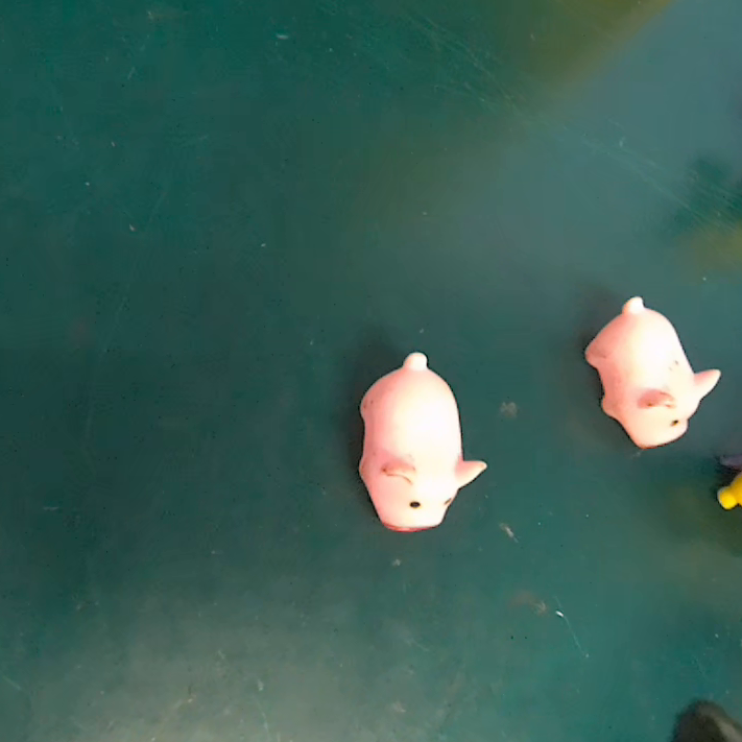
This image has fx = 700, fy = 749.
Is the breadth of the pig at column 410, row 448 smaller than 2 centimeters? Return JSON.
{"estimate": false}
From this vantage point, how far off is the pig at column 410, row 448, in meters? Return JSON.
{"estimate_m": 0.206}
